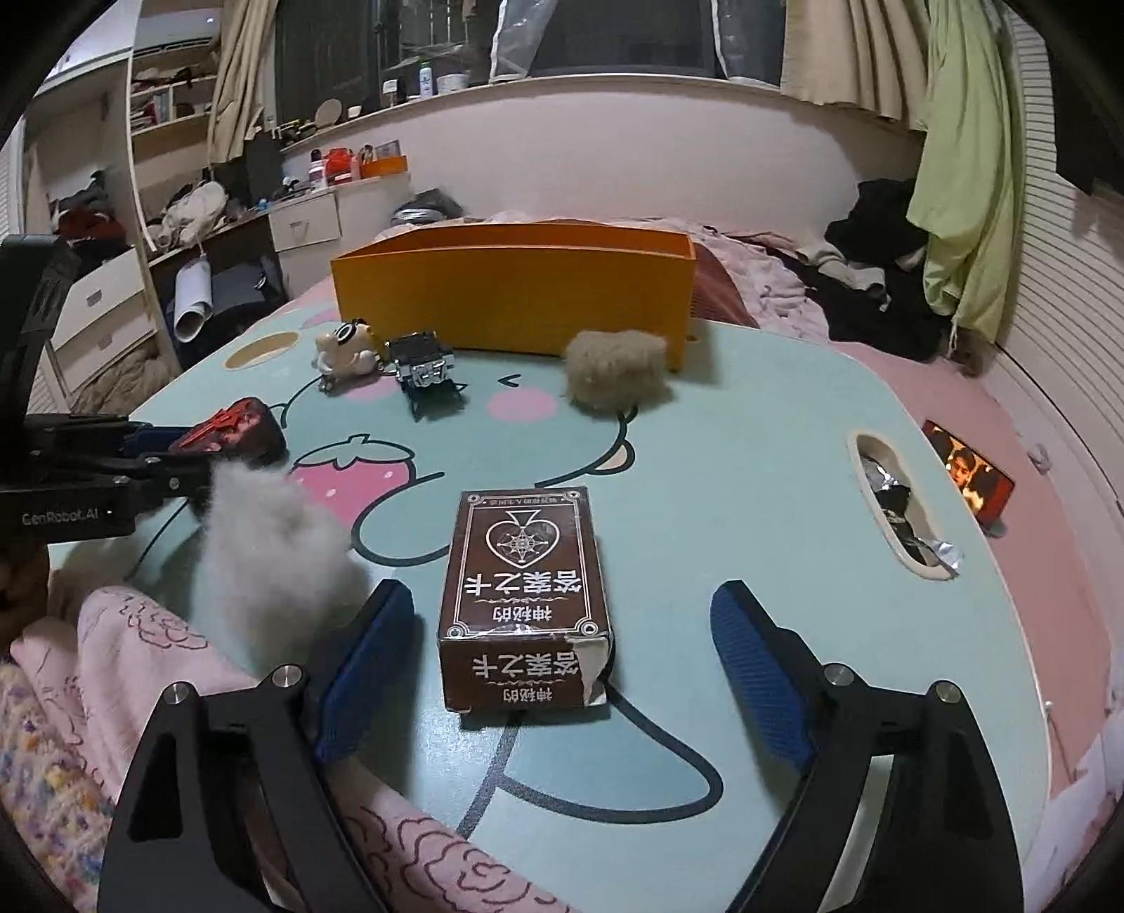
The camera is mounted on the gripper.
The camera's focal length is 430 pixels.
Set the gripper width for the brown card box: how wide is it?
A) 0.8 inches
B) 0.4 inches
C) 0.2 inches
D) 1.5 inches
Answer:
D)
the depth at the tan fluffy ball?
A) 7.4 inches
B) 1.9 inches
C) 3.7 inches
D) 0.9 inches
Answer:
A)
